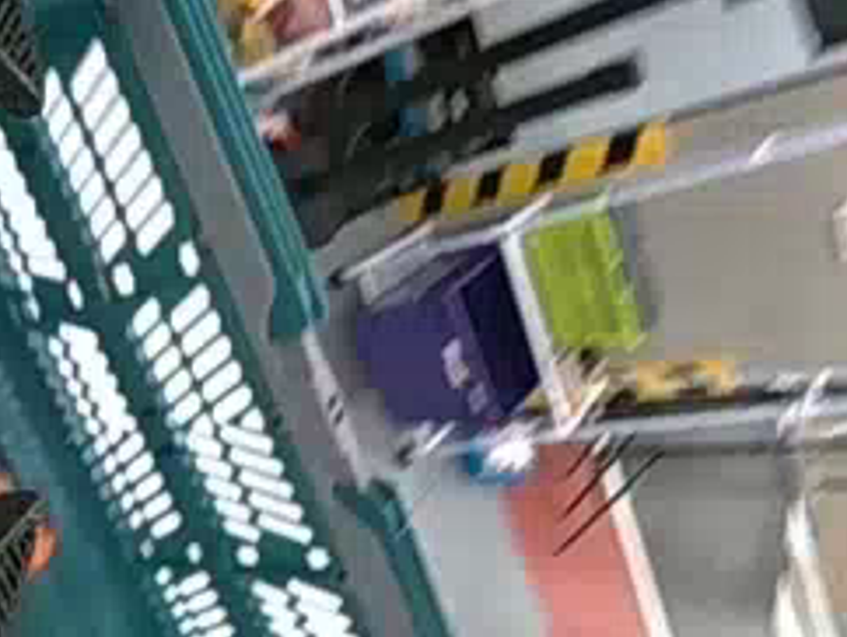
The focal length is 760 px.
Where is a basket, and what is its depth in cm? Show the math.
Pixel: (586, 295)
Edges: (564, 221), (604, 348)
Size in the image = √((604 − 564)² + (348 − 221)²) = 133 px
True size ≈ 31.5 cm
Depth = focal length × true size ÷ size in the image = 760 × 31.5 ÷ 133 = 180.0 cm
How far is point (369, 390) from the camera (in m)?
2.06
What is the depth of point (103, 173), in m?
0.37
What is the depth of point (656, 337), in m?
2.07
